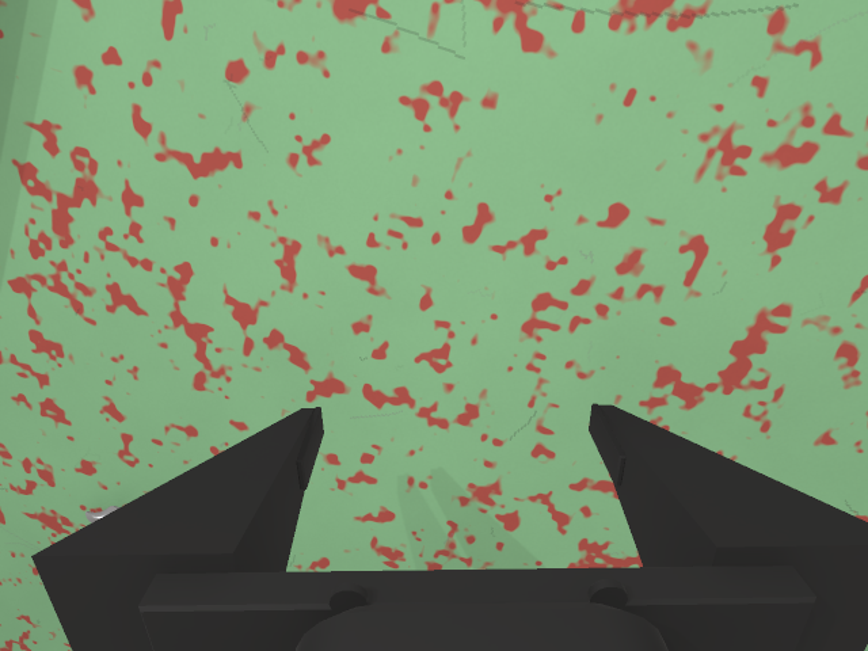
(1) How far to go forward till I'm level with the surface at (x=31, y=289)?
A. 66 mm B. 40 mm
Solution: B
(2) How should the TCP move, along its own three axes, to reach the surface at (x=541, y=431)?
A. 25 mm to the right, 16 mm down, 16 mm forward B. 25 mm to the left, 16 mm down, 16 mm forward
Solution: A
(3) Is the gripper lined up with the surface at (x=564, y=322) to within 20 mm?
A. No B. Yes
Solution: A
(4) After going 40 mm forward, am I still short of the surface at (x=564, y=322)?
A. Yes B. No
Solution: B
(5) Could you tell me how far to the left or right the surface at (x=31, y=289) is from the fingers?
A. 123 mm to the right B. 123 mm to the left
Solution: B
